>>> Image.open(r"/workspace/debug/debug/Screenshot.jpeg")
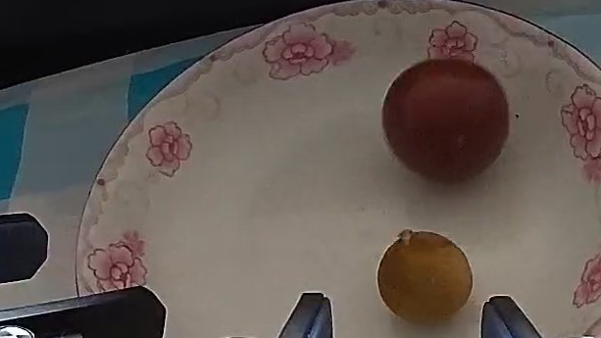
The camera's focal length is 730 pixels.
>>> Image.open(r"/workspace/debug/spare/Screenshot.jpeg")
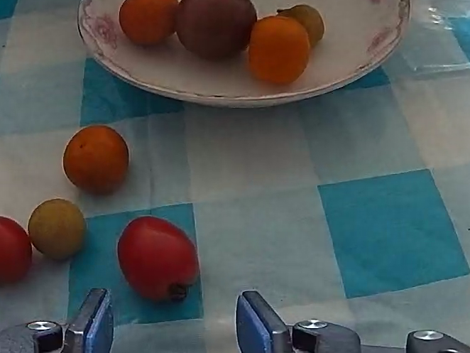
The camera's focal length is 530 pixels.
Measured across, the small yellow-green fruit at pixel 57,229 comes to 0.027 metres.
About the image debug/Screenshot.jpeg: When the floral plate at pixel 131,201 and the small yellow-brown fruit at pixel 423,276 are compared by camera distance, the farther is the floral plate.
